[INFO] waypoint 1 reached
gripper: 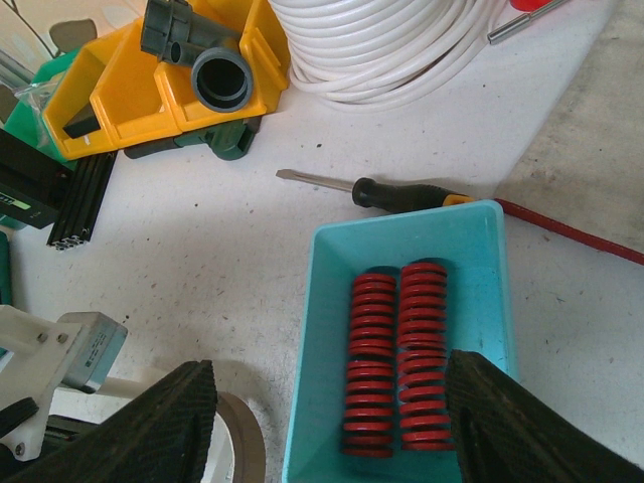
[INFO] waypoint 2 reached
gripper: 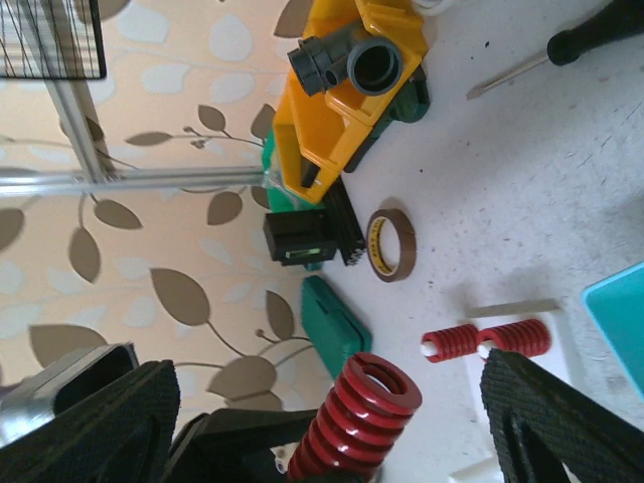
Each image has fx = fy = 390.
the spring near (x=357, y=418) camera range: 12 cm
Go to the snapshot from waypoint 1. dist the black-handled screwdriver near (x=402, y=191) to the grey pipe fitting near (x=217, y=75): 23 cm
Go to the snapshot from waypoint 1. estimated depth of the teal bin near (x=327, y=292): 24 cm
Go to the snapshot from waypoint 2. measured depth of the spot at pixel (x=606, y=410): 6 cm
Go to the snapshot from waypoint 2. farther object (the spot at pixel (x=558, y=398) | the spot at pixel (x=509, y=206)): the spot at pixel (x=509, y=206)
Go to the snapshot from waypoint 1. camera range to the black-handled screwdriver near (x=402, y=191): 28 cm
